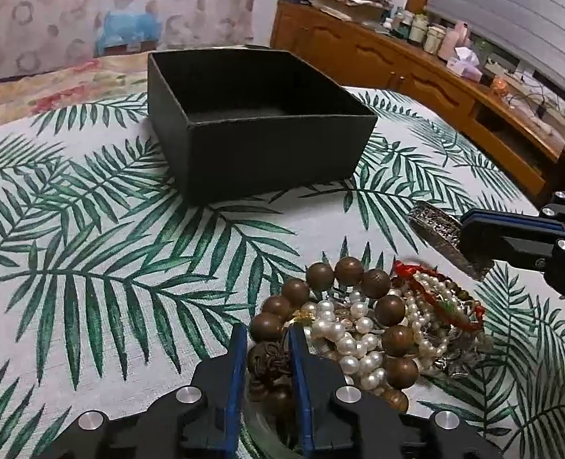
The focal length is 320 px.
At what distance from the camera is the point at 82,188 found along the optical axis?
177 millimetres

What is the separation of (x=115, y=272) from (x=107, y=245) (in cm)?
1.9

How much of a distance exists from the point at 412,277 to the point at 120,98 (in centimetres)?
29.0

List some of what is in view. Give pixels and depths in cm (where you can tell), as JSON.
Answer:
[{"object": "brown wooden bead bracelet", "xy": [373, 287]}, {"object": "red cord bracelet", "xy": [431, 290]}, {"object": "silver patterned bangle", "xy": [436, 223]}, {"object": "empty black box", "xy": [269, 148], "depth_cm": 17.8}, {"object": "wooden sideboard", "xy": [426, 74], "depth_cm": 117.9}]

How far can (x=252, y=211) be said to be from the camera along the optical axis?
195 mm

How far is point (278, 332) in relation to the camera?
0.124 metres

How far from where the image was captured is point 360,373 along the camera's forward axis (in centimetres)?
11.6

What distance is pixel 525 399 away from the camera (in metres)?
0.142

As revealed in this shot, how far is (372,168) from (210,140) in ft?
0.512

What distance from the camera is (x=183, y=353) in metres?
0.127

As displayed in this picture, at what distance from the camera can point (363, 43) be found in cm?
140.2

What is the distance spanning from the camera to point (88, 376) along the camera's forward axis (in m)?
0.107

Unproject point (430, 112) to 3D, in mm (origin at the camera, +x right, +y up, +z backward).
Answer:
(221, 177, -424)

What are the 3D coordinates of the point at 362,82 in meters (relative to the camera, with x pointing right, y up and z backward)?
(0.411, 0.749, -1.488)

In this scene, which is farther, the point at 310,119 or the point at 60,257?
the point at 310,119

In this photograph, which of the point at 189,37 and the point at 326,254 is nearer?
the point at 326,254

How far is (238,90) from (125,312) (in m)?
0.215

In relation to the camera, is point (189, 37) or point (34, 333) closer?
point (34, 333)
